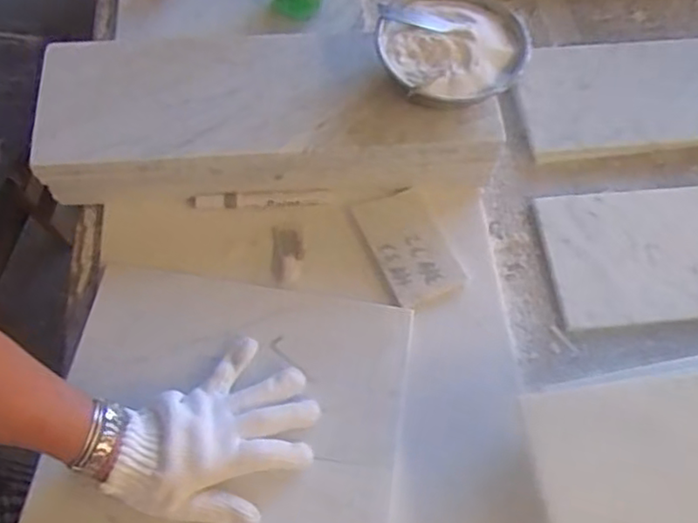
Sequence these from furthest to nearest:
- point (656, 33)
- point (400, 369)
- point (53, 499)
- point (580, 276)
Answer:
point (656, 33), point (580, 276), point (400, 369), point (53, 499)

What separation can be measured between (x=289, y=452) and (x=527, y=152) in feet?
1.386

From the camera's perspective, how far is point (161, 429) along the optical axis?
532 millimetres

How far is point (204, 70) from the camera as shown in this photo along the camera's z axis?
65.4 cm

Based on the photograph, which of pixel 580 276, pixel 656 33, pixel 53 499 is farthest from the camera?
pixel 656 33

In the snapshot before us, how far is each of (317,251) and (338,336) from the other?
9.5 cm

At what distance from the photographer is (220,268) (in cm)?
67.2

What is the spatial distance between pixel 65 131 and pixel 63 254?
1.223 m

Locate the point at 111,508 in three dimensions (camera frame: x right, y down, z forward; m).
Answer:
(-0.197, 0.205, 0.537)

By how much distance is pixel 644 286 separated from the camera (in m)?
0.664

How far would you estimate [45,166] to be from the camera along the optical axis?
1.989 feet

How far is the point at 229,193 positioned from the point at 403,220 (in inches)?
7.15

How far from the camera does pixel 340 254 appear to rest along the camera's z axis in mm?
657

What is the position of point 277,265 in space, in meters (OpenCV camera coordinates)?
(-0.073, 0.004, 0.659)

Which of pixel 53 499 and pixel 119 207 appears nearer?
pixel 53 499

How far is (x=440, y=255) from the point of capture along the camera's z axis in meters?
0.658

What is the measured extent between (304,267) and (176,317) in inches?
5.24

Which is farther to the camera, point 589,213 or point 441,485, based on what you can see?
point 589,213

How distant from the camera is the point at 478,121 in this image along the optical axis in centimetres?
64.6

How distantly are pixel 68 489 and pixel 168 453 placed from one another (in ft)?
0.321

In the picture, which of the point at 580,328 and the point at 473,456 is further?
the point at 580,328

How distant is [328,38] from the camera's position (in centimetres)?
68.4

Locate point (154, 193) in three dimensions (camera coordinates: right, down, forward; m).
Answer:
(-0.202, -0.070, 0.675)
